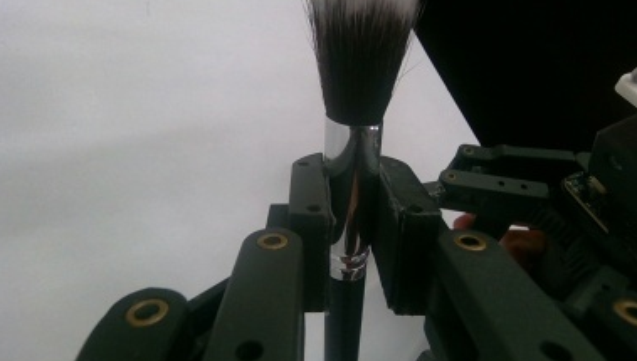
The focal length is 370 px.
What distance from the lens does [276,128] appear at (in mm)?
233

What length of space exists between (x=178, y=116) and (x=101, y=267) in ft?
0.277

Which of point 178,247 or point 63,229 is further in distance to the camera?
point 178,247

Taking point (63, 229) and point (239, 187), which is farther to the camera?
point (239, 187)

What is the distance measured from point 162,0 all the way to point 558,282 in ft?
0.837

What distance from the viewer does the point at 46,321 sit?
118mm

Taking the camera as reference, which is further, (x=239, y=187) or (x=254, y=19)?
(x=254, y=19)

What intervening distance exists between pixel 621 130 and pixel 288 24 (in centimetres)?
23.1

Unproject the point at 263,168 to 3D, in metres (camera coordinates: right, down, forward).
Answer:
(-0.032, -0.007, 0.212)

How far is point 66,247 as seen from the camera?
0.130m

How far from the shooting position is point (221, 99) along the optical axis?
0.693 feet

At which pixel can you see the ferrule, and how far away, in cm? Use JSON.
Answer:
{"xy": [350, 190], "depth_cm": 9.2}

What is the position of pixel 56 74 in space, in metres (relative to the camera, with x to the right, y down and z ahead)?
(-0.112, -0.045, 0.152)

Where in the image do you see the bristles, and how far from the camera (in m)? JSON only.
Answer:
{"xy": [363, 57], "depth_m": 0.078}

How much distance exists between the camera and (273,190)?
0.211 metres

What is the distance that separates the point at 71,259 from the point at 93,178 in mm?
34

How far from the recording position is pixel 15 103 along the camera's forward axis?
13.8 cm

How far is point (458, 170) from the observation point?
7.88 inches

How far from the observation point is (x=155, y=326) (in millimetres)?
55
